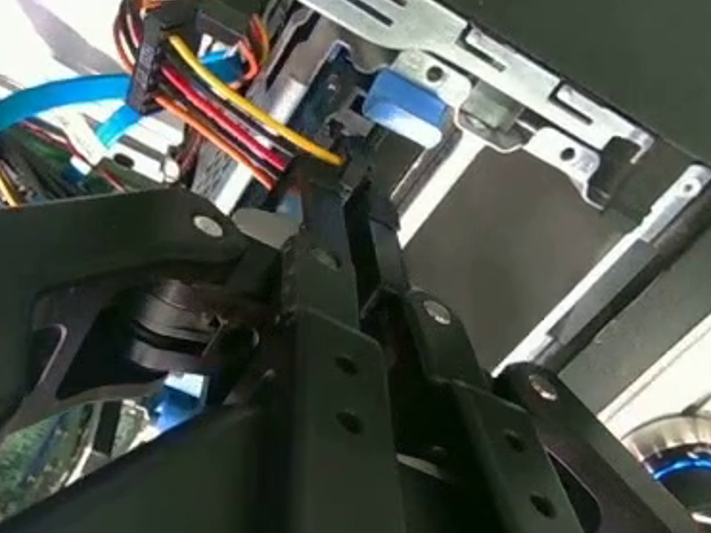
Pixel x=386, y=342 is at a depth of thirteen centimetres.
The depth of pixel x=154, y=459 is seven centimetres.
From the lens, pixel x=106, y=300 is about nine centimetres away.
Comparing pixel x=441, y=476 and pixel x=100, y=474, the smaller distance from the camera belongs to pixel x=100, y=474.
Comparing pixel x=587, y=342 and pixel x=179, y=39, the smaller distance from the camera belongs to pixel x=179, y=39.
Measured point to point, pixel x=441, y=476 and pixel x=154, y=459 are four centimetres apart.
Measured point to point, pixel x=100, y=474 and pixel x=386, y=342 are six centimetres apart.
